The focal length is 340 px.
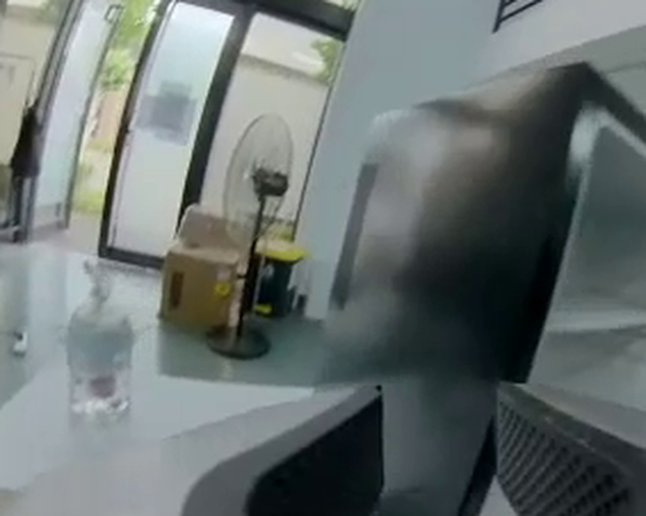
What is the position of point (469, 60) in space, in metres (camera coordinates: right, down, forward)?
(1.324, -1.933, 2.782)

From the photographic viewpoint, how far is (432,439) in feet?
0.79

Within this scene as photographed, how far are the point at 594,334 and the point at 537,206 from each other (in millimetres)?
431

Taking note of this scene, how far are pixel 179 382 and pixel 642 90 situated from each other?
3.41 m

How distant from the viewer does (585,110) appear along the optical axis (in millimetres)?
149

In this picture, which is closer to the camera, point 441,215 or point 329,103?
point 441,215

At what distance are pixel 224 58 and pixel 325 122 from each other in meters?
1.13

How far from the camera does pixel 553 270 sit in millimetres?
169

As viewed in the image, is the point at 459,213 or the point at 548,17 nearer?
the point at 459,213

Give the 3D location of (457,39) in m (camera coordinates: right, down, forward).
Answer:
(1.185, -2.111, 2.723)

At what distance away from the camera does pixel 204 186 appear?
3.23 m

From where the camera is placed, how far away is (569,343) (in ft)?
1.57

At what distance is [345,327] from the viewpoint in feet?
1.41

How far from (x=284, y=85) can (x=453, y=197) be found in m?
3.25

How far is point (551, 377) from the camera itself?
50.5cm

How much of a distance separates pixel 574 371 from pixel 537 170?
476mm

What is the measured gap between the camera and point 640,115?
6.48 inches

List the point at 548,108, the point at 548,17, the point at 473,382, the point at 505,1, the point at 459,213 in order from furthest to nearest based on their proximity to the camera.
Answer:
the point at 505,1, the point at 548,17, the point at 459,213, the point at 473,382, the point at 548,108

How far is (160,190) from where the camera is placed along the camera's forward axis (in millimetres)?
3222

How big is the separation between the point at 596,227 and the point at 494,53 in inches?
113.38

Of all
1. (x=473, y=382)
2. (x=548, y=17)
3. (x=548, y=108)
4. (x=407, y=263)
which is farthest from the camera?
(x=548, y=17)

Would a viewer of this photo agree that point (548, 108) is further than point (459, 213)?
No

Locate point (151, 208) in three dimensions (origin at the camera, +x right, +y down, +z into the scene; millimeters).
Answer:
(-1611, -422, 3251)
